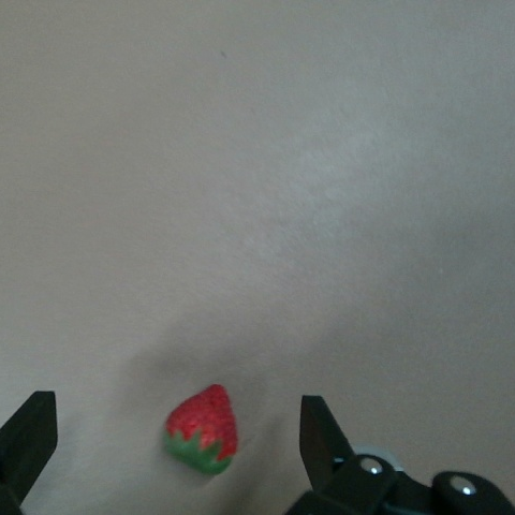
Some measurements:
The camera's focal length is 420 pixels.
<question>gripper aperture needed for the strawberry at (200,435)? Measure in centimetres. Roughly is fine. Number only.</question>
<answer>3</answer>
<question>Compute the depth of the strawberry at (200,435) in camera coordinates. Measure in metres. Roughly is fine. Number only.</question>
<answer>0.18</answer>
